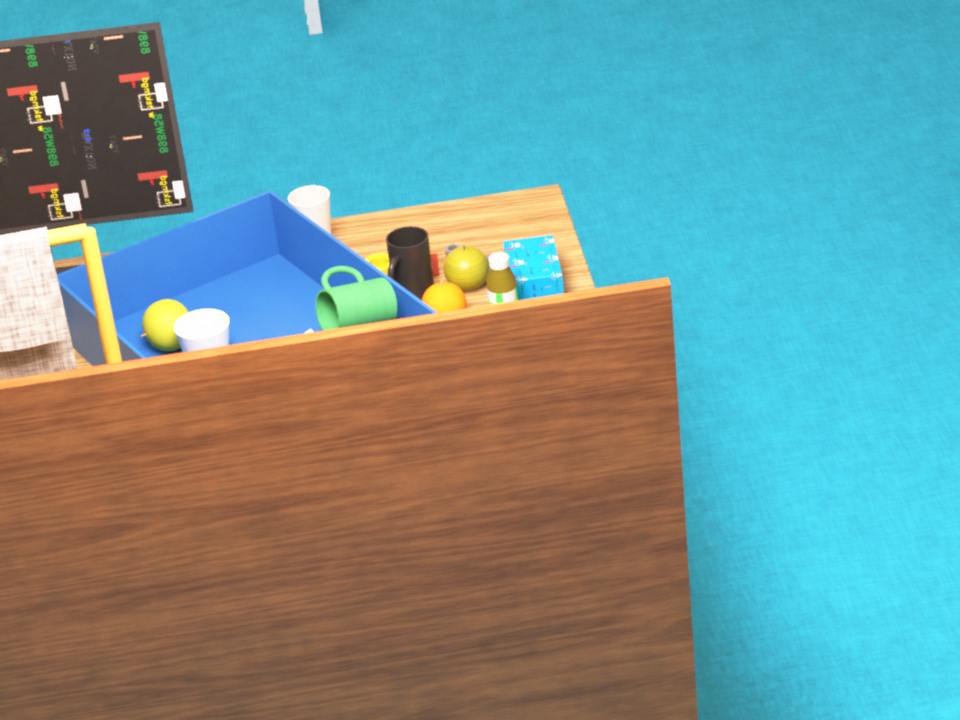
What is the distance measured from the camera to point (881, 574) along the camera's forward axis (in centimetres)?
433.2

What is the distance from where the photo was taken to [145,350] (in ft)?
13.07

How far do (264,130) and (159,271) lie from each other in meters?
1.90

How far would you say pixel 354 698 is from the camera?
355.6cm

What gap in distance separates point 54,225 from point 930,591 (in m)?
1.59

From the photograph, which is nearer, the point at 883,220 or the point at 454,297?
the point at 454,297

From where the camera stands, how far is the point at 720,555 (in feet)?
14.50

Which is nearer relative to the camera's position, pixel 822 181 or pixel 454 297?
pixel 454 297

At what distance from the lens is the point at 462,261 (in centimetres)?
400.6

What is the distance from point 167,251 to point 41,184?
226 millimetres

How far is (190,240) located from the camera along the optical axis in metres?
4.08

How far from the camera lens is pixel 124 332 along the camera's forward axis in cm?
403.4

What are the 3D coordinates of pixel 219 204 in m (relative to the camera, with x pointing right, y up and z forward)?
(-0.583, 0.348, 5.650)

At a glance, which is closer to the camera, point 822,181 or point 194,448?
point 194,448

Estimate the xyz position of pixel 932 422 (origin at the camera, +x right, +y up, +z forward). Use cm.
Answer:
(84.1, -11.6, 469.2)

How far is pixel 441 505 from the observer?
3398 mm

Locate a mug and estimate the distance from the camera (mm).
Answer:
(410,259), 3984 mm

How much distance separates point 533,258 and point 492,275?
0.13 m
